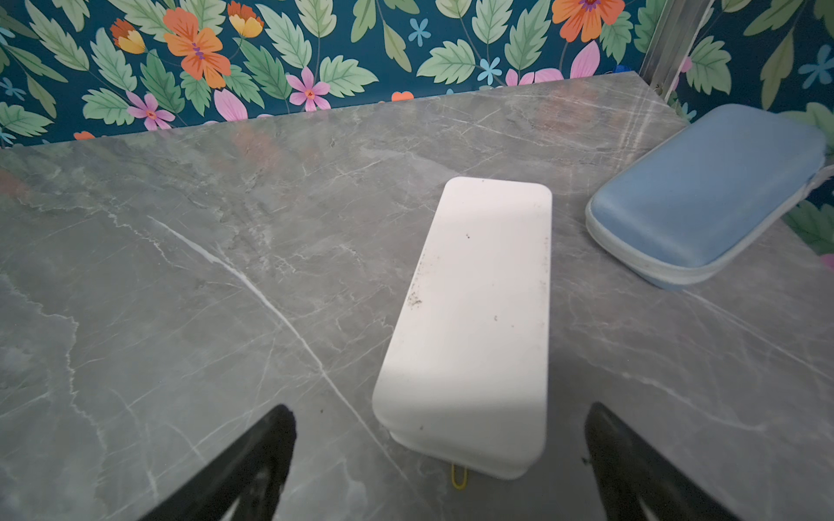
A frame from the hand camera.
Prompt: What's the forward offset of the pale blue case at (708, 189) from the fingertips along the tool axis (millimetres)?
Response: Roughly 122 millimetres.

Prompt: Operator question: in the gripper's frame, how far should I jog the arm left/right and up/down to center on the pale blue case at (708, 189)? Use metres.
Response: 0.181 metres to the right, 0.035 metres up.

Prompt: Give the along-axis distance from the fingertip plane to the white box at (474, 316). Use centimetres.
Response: Roughly 4.4 centimetres.

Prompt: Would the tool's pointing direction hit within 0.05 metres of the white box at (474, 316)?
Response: Yes.

